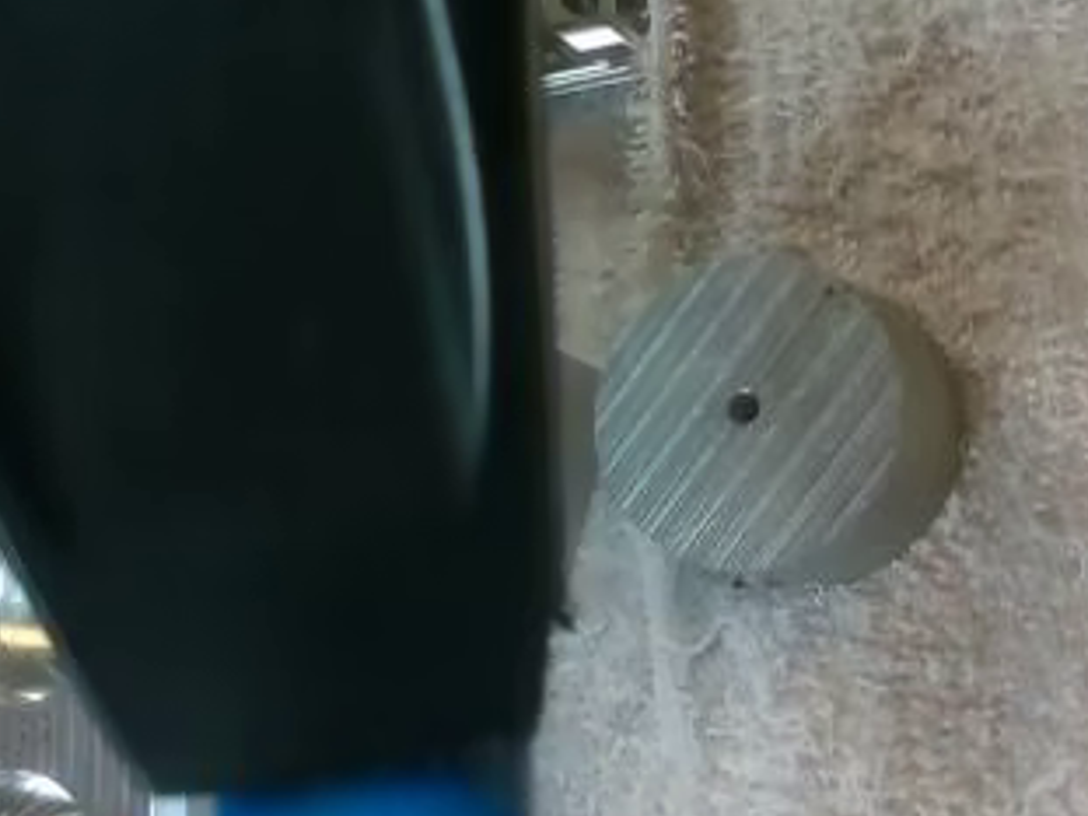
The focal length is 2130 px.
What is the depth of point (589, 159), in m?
0.38
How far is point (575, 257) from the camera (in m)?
0.38
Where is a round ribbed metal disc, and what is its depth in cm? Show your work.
Location: (778, 418)
Edge pixels: (622, 347), (935, 510)
Size in pixels = √((935 - 622)² + (510 - 347)²) = 353 px
Real size ≈ 5.3 cm
Distance = focal length × real size / size in pixels = 2130 × 5.3 / 353 = 32.0 cm
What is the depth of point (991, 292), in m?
0.33
